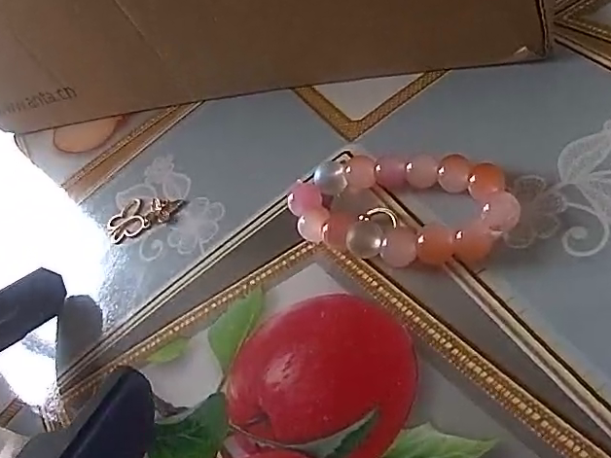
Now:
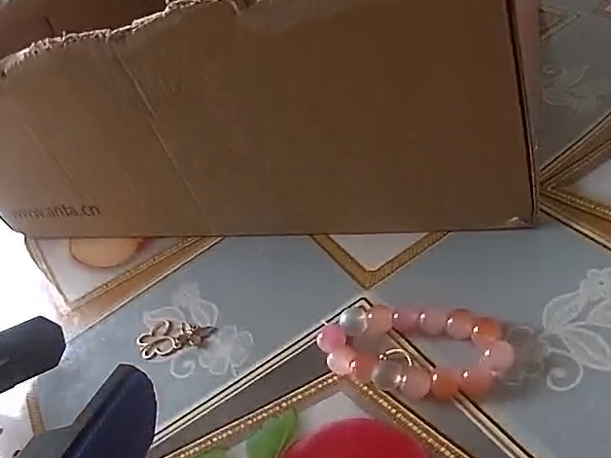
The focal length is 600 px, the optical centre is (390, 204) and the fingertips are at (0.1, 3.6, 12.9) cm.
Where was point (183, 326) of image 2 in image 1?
[153, 203]
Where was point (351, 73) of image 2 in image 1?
out of view
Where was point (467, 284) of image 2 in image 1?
[467, 128]
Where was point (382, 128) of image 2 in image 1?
out of view
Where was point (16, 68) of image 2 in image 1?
out of view
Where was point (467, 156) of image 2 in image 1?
out of view
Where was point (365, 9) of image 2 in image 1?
out of view
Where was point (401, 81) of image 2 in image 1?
out of view
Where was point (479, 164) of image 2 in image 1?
out of view
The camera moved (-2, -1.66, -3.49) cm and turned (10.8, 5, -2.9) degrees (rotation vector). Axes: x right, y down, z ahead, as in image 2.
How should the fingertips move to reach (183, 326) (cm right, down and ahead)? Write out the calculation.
Same point in image 1: (153, 203)
Lens distortion: significant, but it mostly cancels in the depth
With the camera's turn undone = (153, 203) rotated by (-10.8, -5, 2.9) degrees = (83, 306)
Shift in x = 83 - 183 = -100 px
Pixels from centre = 83 - 390 = -307 px
Depth = (focal length * move right - pixels from centre * move ahead) / shift = (600 * (-2) - (-307) * (-3.49)) / (-100) = (-1200 - 1071.43) / (-100) = -2271.43 / (-100) = 22.7 cm
Right of the camera ≈ -8.3 cm
Down from the camera ≈ 4.9 cm
Offset = (right, down, depth) - fingertips = (-8.3, 4.9, 22.7) - (0.1, 3.6, 12.9) = (-8.4, 1.3, 9.8) cm
If I closed now, would that point be between the fingertips? no
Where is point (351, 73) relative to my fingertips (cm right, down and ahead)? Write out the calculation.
Same point in image 1: out of view, so can't triangulate
Depth ≈ 18.5 cm
Right of the camera = (x - centre x) * depth / focal length = (351 - 390) * 18.5 / 600 = -1.2 cm
Down from the camera = (y - centre y) * depth / focal length = (73 - 204) * 18.5 / 600 = -4.0 cm
Offset = (right, down, depth) - fingertips = (-1.2, -4.0, 18.5) - (0.1, 3.6, 12.9) = (-1.3, -7.6, 5.6) cm
If I closed now, would that point be between the fingertips? no
